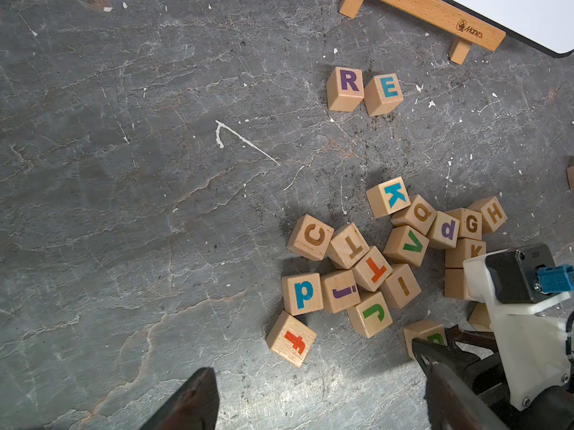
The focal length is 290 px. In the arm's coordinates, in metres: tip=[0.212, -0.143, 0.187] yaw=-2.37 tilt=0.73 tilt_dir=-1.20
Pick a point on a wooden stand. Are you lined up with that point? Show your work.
Wooden stand: at (449, 17)
Where the gripper would land if lowered vertically: (256, 321)
Error right in the picture ≈ 0.188 m
Error up in the picture ≈ 0.294 m
Picture right, in the arm's axes = (cos(yaw), sin(yaw)) = (cos(-2.37), sin(-2.37)) = (-0.717, -0.697)
Picture up, in the arm's axes = (-sin(yaw), cos(yaw)) = (0.697, -0.717)
Move = error right × picture right + error up × picture up = 0.188 × (-0.717, -0.697) + 0.294 × (0.697, -0.717) = (0.070, -0.342) m
Target = tip + move = (0.212, -0.143) + (0.070, -0.342) = (0.282, -0.485) m
Distance to move = √(0.070² + (-0.342)²) = 0.349 m
Lined up (within 0.02 m)? 0.349 ≥ 0.02, so no
